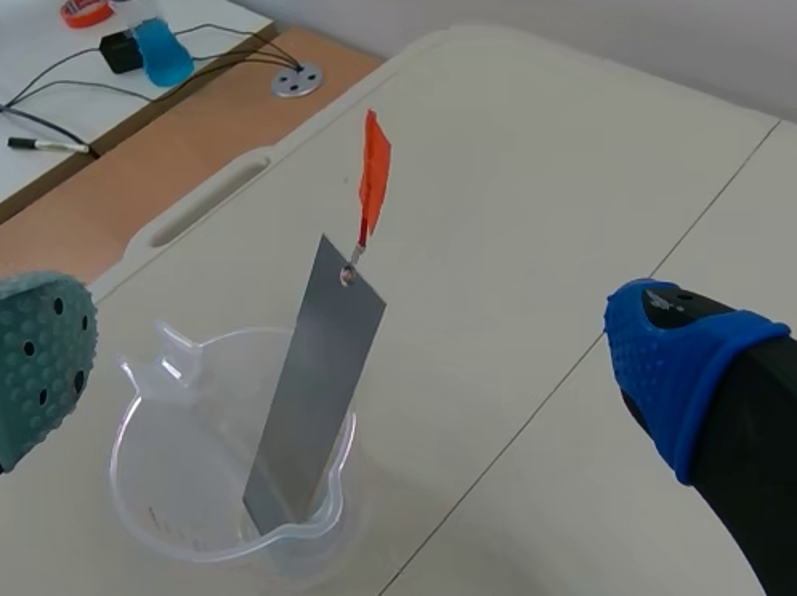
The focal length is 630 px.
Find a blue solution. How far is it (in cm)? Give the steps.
Location: (165, 56)
Edge pixels: (143, 62), (180, 43)
Span in the image = √((180 − 143)² + (62 − 43)²) = 42 px
Real span ≈ 6.0 cm
Depth = focal length × real span ÷ span in the image = 630 × 6.0 ÷ 42 = 90.0 cm
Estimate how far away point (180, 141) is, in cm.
84.6
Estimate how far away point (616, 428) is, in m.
0.30
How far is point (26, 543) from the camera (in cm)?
30.9
